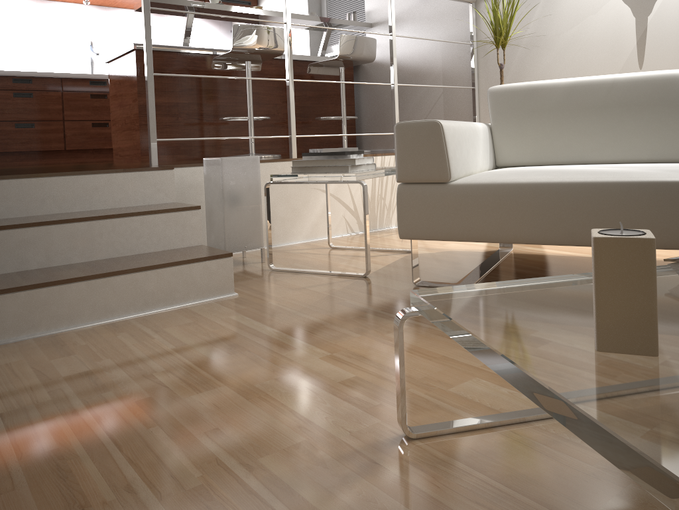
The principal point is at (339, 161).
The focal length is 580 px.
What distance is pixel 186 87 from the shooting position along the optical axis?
4053 mm

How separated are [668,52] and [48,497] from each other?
3219 millimetres

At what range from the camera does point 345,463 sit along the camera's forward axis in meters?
0.93

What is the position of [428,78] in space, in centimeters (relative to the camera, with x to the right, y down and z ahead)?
(67, -63, 438)

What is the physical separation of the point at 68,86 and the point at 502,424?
5.06m

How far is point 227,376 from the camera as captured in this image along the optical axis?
130 cm

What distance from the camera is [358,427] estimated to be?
1.04m

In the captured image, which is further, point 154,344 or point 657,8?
point 657,8

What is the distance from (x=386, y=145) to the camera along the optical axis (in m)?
4.79

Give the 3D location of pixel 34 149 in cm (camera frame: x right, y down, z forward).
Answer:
(-262, -11, 499)

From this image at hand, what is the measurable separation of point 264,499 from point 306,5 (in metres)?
5.16

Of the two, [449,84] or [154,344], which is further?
[449,84]

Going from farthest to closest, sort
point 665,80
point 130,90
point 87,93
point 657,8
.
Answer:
point 87,93, point 130,90, point 657,8, point 665,80

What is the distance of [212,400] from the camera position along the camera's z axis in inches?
46.6

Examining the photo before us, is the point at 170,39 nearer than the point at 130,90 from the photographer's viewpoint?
No

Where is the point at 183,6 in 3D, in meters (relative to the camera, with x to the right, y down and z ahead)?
(-1.04, -1.04, 3.88)

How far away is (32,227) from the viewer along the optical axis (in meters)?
1.87

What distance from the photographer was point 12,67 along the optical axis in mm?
5451

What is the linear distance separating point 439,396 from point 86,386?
767 millimetres

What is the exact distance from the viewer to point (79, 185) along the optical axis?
2193 millimetres

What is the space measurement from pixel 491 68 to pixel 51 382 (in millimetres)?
3294

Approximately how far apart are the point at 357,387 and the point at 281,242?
184cm

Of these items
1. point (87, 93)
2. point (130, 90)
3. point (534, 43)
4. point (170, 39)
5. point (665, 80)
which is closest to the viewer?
point (665, 80)
